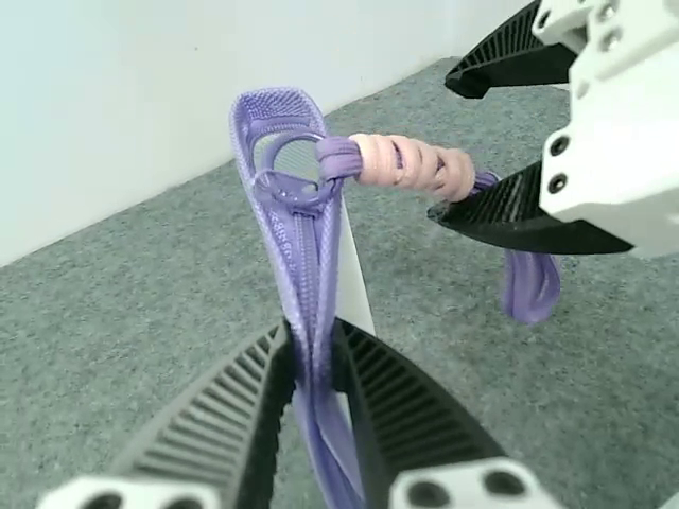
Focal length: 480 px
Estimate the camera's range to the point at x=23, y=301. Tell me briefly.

The range from the camera to the point at x=23, y=301 is 41.6 cm.

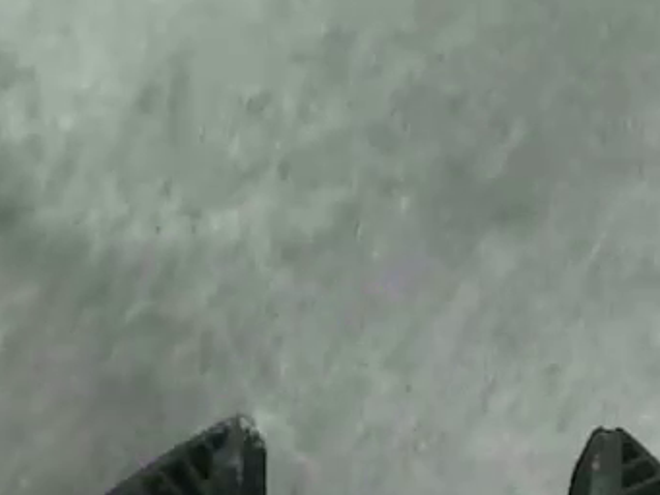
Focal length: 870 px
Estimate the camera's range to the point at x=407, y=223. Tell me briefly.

The range from the camera to the point at x=407, y=223 is 22.2 cm.

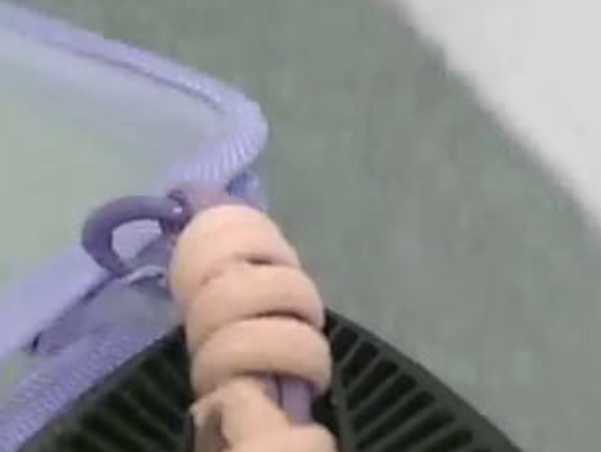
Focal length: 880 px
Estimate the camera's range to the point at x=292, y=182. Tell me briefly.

The range from the camera to the point at x=292, y=182 is 41.3 cm.

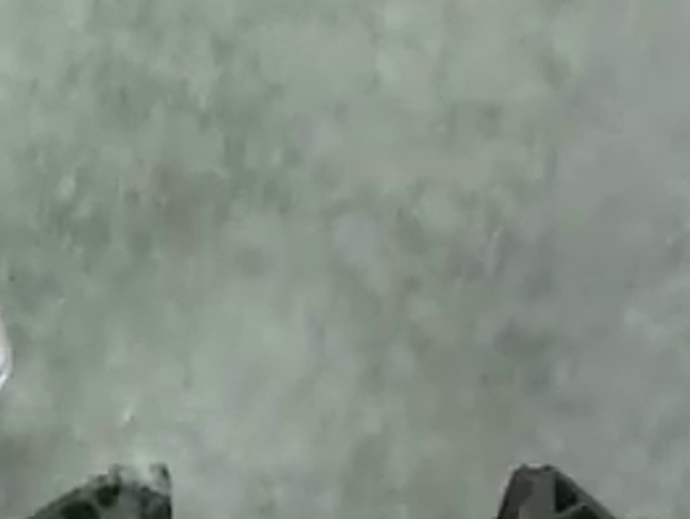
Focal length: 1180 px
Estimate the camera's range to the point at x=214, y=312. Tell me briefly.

The range from the camera to the point at x=214, y=312 is 32.8 cm.

